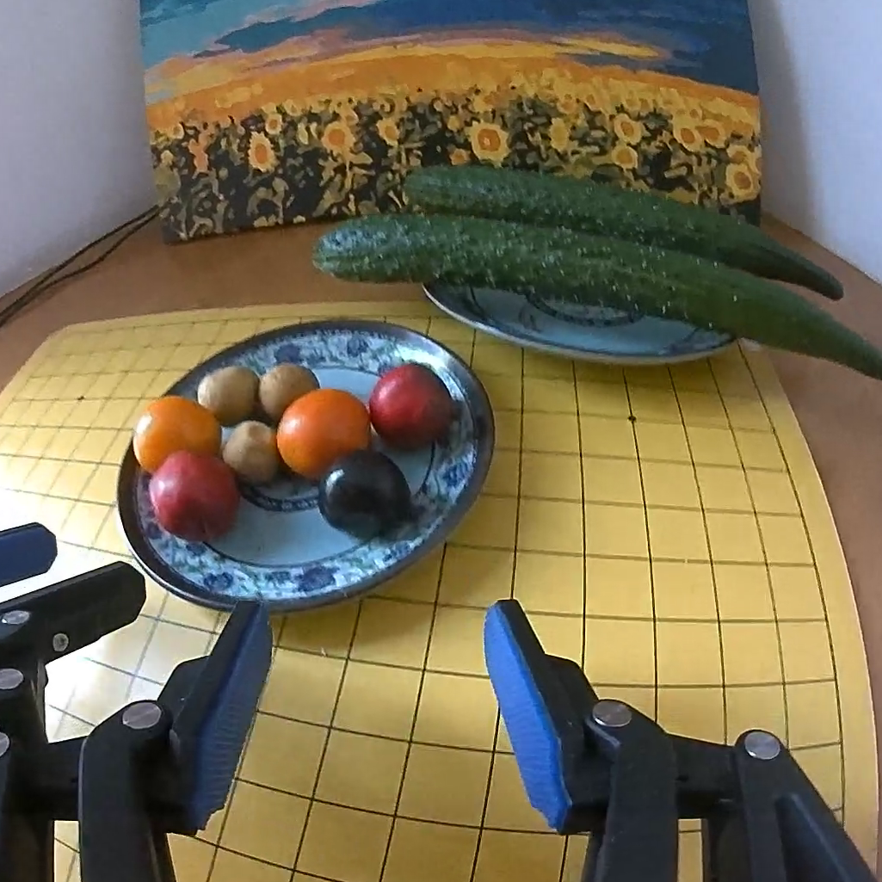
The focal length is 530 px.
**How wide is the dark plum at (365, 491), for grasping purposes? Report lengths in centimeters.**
2.9 centimeters

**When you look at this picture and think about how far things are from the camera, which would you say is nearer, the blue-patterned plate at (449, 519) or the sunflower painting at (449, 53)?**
the blue-patterned plate

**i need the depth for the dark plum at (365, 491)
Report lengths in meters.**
0.165 meters

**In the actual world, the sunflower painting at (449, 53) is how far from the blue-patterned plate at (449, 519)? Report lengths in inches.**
13.4 inches

